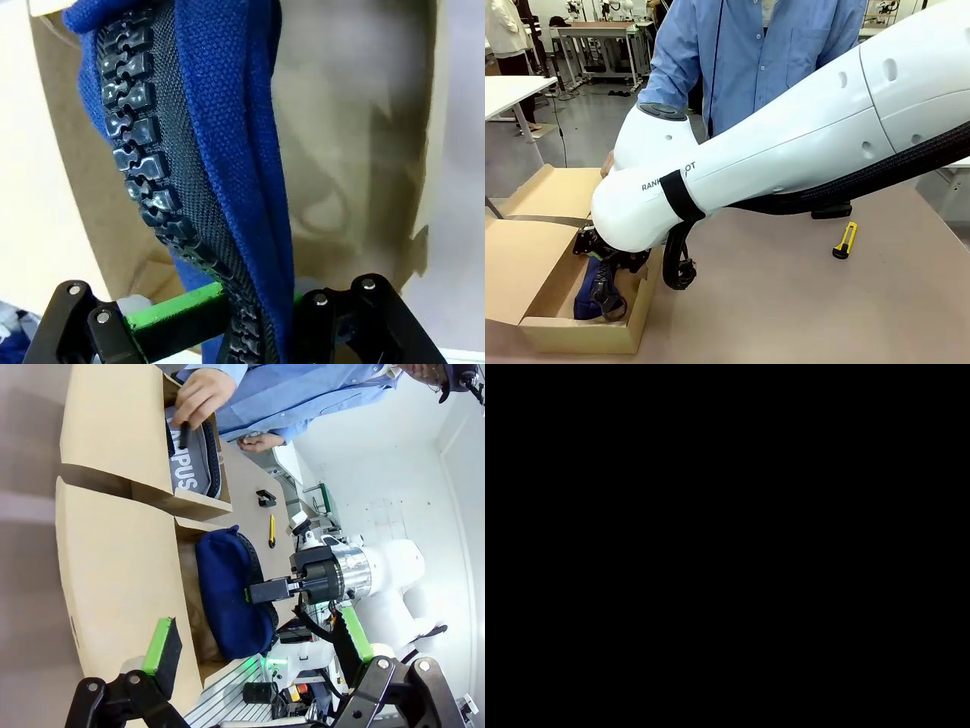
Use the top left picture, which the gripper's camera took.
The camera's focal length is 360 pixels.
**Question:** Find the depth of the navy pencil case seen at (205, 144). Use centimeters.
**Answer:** Around 7.7 centimeters.

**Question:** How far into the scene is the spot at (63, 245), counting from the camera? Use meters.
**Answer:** Around 0.218 meters.

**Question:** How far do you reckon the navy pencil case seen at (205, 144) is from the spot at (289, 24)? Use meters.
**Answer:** Around 0.139 meters.

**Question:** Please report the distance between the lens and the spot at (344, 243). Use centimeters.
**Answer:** Around 23.9 centimeters.

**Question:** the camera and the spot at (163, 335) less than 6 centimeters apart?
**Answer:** No.

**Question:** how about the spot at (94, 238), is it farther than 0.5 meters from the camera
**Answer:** No.

